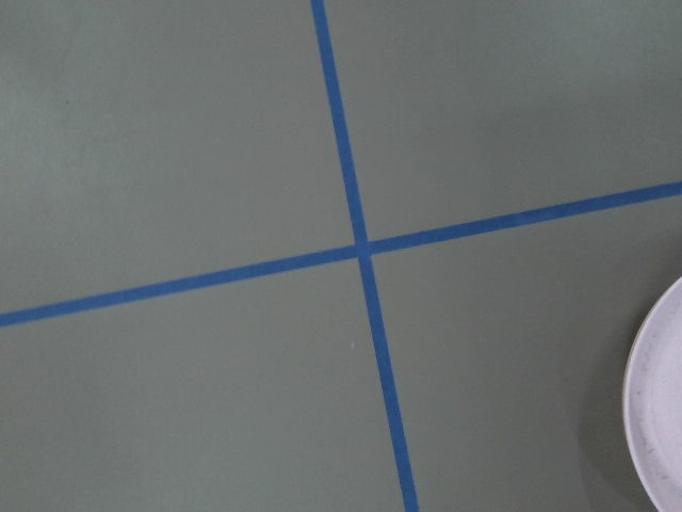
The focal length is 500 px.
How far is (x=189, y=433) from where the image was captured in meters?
0.366

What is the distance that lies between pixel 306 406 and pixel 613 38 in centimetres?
35.8

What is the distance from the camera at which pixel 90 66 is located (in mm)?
390

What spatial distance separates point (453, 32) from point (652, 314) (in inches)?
9.81

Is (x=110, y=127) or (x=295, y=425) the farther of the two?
(x=110, y=127)

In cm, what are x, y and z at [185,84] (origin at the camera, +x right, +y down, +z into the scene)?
(-12.1, -13.5, 38.6)

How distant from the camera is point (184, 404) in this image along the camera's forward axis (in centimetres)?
36.8

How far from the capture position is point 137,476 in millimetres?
365

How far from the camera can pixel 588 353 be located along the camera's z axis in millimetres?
356

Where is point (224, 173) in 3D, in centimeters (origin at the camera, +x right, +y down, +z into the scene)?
(-9.0, -6.5, 37.9)

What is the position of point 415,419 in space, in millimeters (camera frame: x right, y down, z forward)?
(53, 116, 359)

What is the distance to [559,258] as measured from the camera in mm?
362

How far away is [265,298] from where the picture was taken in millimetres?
370

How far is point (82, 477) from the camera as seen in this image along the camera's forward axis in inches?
14.47

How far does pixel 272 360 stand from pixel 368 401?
0.251 ft

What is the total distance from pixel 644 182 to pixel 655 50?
0.101 metres

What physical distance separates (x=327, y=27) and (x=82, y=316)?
290mm

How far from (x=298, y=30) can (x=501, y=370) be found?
0.981ft

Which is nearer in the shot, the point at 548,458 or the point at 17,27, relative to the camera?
the point at 548,458

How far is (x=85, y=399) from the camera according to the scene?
1.219 feet

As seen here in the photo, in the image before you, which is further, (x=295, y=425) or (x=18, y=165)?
(x=18, y=165)
